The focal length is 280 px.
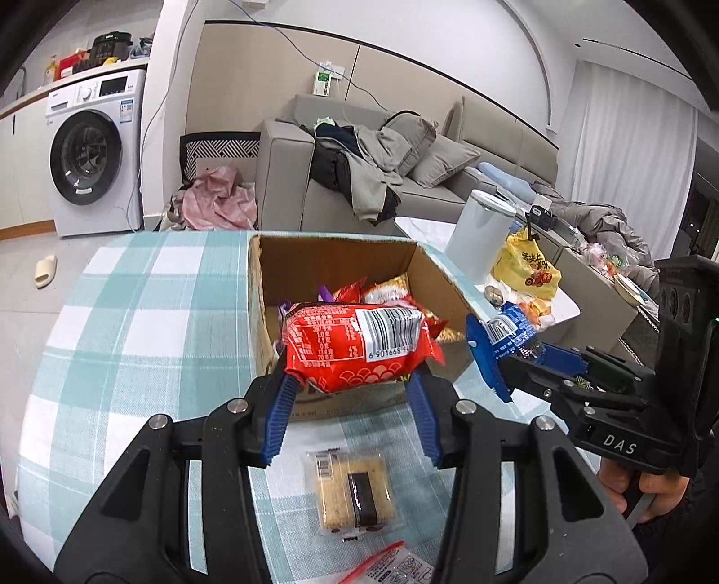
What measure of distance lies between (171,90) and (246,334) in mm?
1716

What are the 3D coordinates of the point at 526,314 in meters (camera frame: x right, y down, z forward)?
(0.564, 0.105, 0.761)

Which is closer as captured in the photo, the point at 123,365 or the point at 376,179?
the point at 123,365

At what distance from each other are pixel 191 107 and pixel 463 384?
2257 millimetres

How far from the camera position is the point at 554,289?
3.005ft

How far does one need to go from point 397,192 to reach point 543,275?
102.0cm

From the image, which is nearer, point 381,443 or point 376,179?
point 381,443

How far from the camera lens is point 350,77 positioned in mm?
1773

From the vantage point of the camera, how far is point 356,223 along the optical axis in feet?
5.360

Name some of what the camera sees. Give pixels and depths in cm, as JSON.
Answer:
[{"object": "wafer packet", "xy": [353, 494], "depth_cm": 20.8}, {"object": "cardboard box", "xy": [342, 256], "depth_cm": 39.1}, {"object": "bench", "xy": [135, 315], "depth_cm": 33.0}, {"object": "red snack pack", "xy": [355, 346], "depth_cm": 10.2}]

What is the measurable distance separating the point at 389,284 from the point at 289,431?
0.242 metres

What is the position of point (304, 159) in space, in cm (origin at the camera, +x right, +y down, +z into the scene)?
(-24.3, -62.9, 131.0)

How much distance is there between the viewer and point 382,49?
66.18 inches

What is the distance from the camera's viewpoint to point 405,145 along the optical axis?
1.725 metres

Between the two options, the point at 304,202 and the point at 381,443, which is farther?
the point at 304,202

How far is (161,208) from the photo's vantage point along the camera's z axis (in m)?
1.483

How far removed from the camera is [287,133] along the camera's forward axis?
1344 millimetres

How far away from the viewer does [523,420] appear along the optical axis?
1.095 ft
